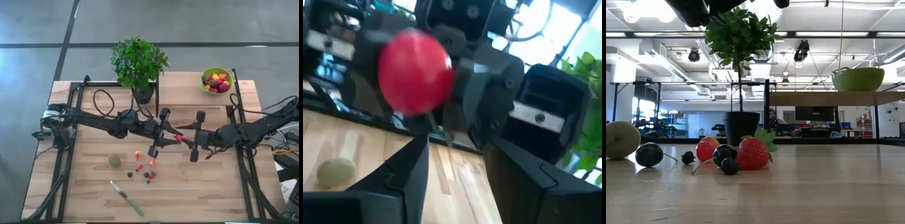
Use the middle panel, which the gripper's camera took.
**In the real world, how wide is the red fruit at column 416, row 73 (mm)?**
26 millimeters

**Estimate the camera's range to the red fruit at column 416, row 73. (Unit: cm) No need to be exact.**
7 centimeters

